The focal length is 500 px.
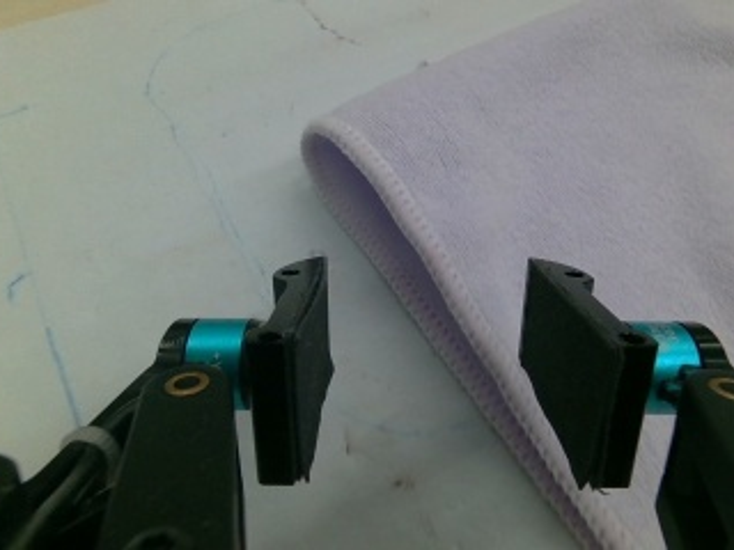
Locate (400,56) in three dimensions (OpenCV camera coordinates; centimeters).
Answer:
(1.3, -8.3, 18.8)

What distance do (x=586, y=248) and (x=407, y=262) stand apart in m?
0.052

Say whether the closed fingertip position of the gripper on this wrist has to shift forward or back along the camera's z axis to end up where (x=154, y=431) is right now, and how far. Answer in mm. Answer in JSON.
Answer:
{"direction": "back", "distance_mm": 53}

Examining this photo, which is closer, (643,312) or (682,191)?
(643,312)

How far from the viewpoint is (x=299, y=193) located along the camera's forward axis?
155 mm

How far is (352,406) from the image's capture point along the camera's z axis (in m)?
0.123

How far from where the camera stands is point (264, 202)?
0.153 metres

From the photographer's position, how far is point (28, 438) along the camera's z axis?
118mm

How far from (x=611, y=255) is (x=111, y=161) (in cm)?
15.8

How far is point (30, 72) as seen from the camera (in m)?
0.180

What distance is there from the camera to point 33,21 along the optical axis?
0.194 m

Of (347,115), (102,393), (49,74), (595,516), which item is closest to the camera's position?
(595,516)

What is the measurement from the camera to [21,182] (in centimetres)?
15.5

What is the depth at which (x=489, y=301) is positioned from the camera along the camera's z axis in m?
0.129

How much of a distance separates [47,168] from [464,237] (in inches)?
5.18

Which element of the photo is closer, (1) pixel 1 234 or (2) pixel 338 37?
(1) pixel 1 234

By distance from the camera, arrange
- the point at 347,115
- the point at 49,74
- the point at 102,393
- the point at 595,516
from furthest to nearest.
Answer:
the point at 49,74, the point at 347,115, the point at 102,393, the point at 595,516

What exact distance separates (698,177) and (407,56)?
11.1 cm

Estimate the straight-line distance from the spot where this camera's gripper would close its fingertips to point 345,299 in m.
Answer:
0.030

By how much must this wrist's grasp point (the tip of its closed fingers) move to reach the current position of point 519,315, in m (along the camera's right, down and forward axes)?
(0.027, 0.003, 0.015)

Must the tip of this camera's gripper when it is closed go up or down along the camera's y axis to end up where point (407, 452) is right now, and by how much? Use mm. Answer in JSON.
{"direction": "down", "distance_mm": 35}

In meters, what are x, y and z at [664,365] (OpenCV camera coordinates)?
(0.045, 0.014, 0.074)

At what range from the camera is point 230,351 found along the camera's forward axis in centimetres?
7.8

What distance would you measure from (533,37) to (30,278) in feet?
0.589

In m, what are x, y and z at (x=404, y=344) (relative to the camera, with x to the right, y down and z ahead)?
(0.010, 0.018, 0.131)

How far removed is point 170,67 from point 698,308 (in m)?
0.191
